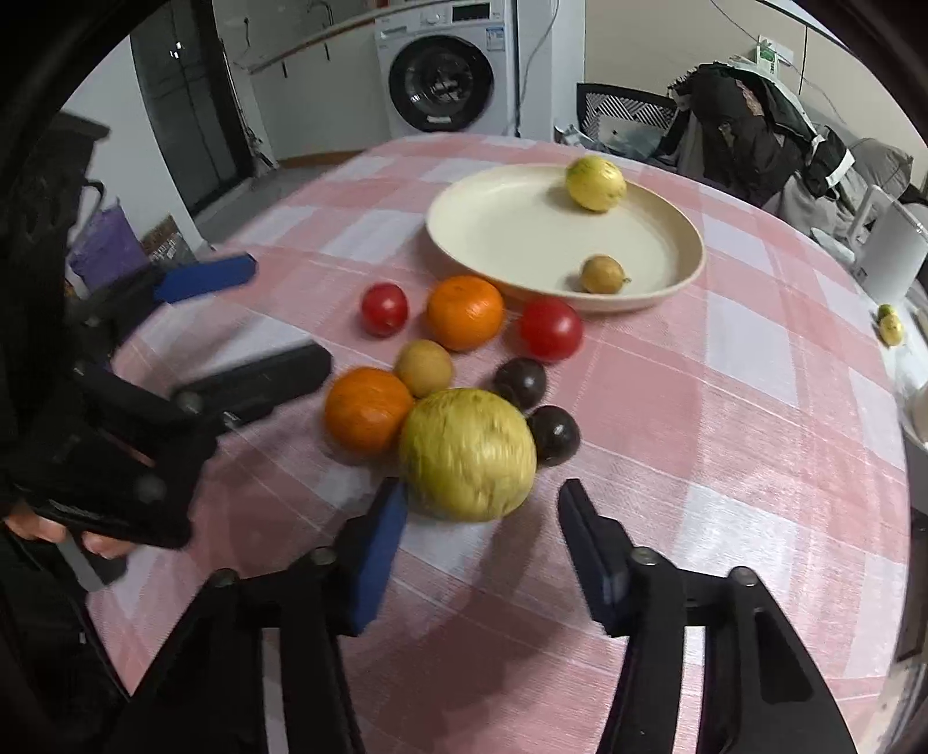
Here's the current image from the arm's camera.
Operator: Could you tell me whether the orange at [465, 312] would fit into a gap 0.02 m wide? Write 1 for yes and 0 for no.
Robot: 0
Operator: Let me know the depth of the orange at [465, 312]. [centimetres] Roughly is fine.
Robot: Roughly 16 cm from the viewpoint.
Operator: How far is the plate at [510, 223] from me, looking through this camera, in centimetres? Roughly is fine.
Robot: The plate at [510, 223] sits about 25 cm away.
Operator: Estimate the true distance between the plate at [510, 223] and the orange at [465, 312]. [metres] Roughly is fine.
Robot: My estimate is 0.13 m.
